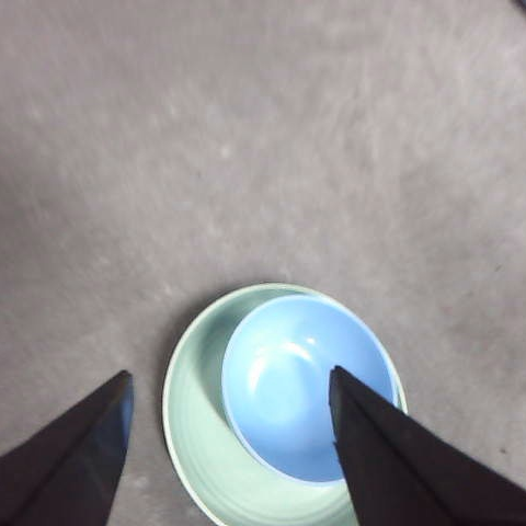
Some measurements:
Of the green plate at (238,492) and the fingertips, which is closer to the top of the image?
The fingertips
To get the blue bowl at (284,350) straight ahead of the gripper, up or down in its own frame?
Down
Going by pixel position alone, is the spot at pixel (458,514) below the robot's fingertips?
Yes
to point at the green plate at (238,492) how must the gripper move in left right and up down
0.3 centimeters right, then 21.9 centimeters down
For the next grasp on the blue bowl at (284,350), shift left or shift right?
Right
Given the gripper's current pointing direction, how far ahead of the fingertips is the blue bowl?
26.8 centimeters
